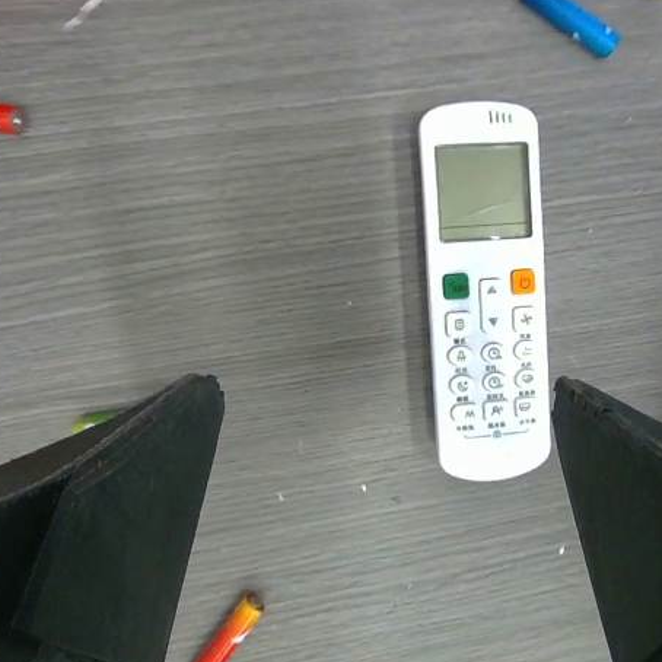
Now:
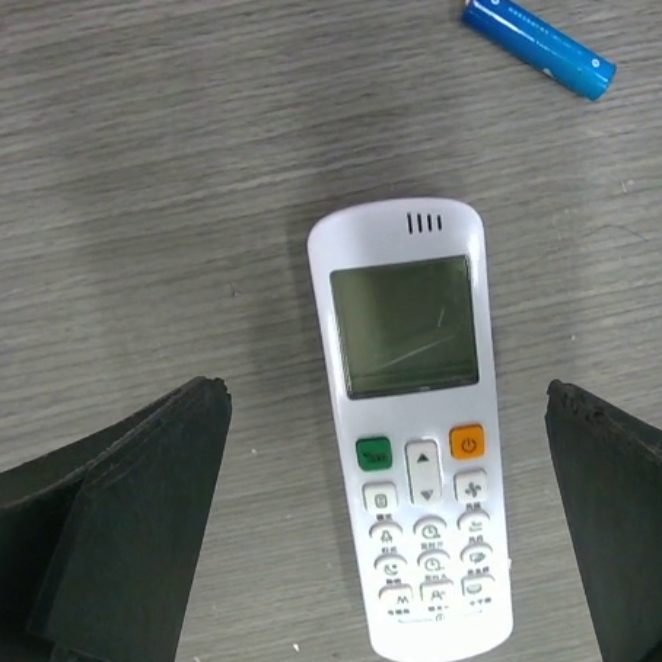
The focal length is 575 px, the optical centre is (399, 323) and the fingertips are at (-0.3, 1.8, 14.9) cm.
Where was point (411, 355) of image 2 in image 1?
[486, 211]
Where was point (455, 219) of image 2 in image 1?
[520, 117]
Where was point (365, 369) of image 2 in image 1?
[453, 220]
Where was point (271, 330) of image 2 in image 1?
[374, 205]
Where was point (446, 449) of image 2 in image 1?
[508, 286]
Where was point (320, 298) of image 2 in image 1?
[425, 166]
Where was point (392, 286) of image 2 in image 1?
[476, 160]
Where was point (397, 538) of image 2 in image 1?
[468, 359]
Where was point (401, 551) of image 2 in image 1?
[470, 372]
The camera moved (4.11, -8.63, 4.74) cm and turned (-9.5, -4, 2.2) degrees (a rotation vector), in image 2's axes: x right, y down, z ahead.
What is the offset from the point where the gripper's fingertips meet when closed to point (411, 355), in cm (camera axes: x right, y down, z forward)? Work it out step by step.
In image 1: (486, 211)
Lens distortion: small
Without the rotation = (486, 211) rotated by (9.5, 4, -2.2) degrees = (526, 101)
Parallax in y = 101 − 355 = -254 px
Pixels from centre = 101 − 323 = -222 px
Depth = (focal length × move down − pixels from centre × move ahead) / parallax = (575 × (-8.63) − (-222) × 4.74) / (-254) = (-4962.25 − (-1052.28)) / (-254) = -3909.97 / (-254) = 15.4 cm
Right of the camera = (x − centre x) × depth / focal length = (411 − 399) × 15.4 / 575 = 0.3 cm
Down from the camera = (y − centre y) × depth / focal length = (355 − 323) × 15.4 / 575 = 0.9 cm
From the fingertips = (right, down, depth) − fingertips = (0.3, 0.9, 15.4) − (-0.3, 1.8, 14.9) = (0.6, -0.9, 0.5) cm
Between the fingers? maybe
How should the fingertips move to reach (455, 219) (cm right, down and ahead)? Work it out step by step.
In image 1: (520, 117)
Lens distortion: small
Without the rotation = (520, 117) rotated by (9.5, 4, -2.2) degrees = (563, -9)
Parallax in y = -9 − 219 = -228 px
Pixels from centre = -9 − 323 = -332 px
Depth = (focal length × move down − pixels from centre × move ahead) / parallax = (575 × (-8.63) − (-332) × 4.74) / (-228) = (-4962.25 − (-1573.68)) / (-228) = -3388.57 / (-228) = 14.9 cm
Right of the camera = (x − centre x) × depth / focal length = (455 − 399) × 14.9 / 575 = 1.5 cm
Down from the camera = (y − centre y) × depth / focal length = (219 − 323) × 14.9 / 575 = -2.7 cm
From the fingertips = (right, down, depth) − fingertips = (1.5, -2.7, 14.9) − (-0.3, 1.8, 14.9) = (1.8, -4.5, 0.0) cm
Between the fingers? no
